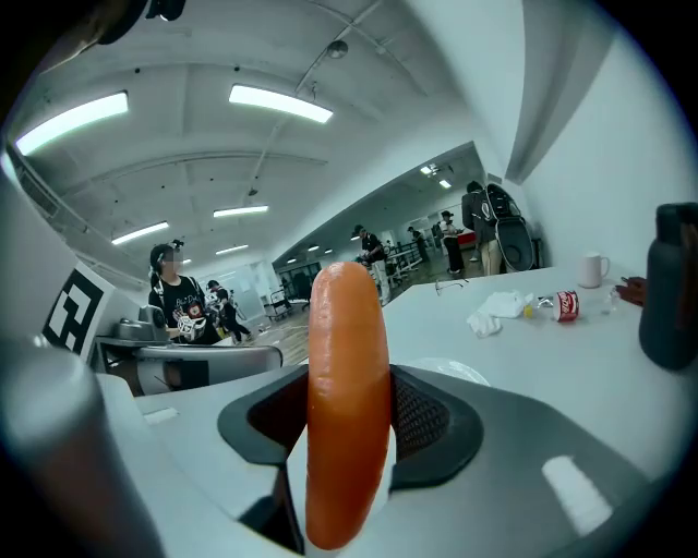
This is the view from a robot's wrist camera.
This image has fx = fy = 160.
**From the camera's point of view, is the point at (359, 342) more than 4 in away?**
No

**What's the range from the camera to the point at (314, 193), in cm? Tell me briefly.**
The distance from the camera to the point at (314, 193) is 367.2 cm.

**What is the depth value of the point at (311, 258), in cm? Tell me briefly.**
The point at (311, 258) has a depth from the camera of 496.7 cm.

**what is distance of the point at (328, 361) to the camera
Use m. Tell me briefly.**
The distance between the lens and the point at (328, 361) is 0.078 m.

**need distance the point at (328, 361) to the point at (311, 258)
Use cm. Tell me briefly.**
The distance from the point at (328, 361) to the point at (311, 258) is 506.8 cm.

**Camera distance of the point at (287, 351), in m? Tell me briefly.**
The point at (287, 351) appears at a camera distance of 2.351 m.

